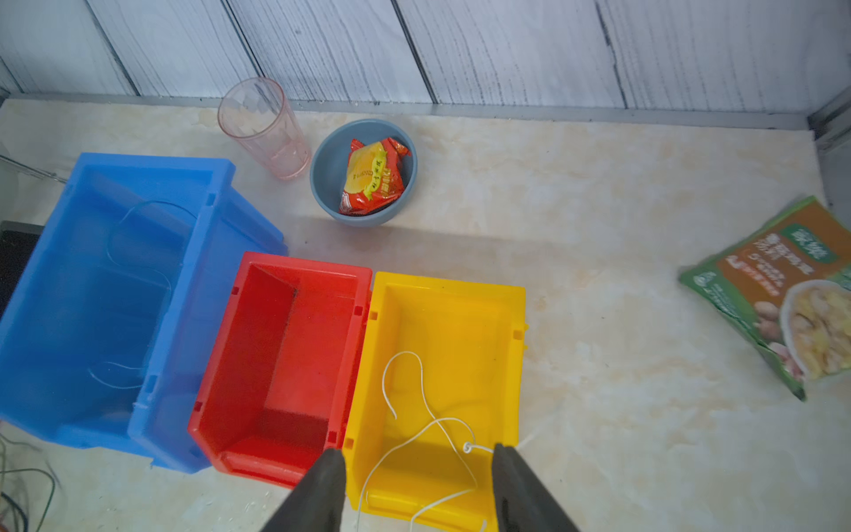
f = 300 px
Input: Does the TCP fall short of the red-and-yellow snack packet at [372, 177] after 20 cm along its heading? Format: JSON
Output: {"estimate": true}
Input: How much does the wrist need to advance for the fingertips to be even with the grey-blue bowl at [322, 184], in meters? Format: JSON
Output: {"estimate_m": 0.274}
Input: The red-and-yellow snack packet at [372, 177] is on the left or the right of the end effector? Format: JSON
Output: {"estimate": "left"}
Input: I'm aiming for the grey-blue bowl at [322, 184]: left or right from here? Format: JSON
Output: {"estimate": "left"}
